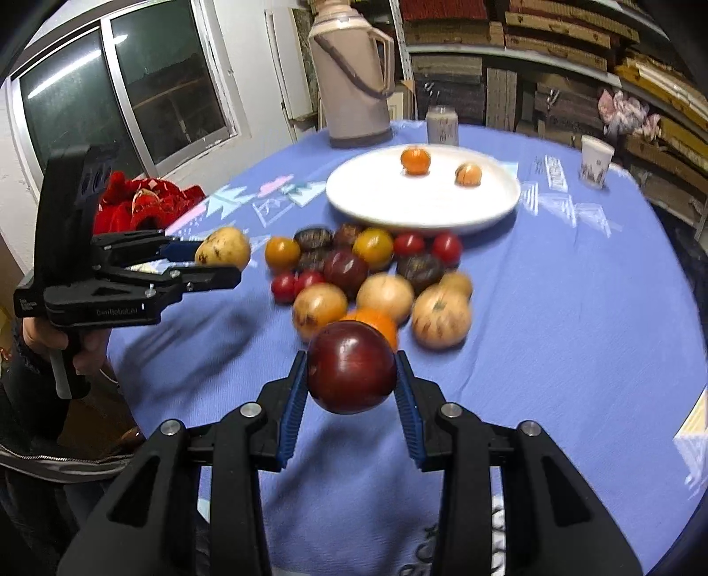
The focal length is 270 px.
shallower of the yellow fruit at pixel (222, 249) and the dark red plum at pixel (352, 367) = dark red plum
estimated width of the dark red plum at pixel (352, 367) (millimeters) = 35
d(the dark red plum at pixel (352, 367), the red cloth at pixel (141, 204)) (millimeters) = 906
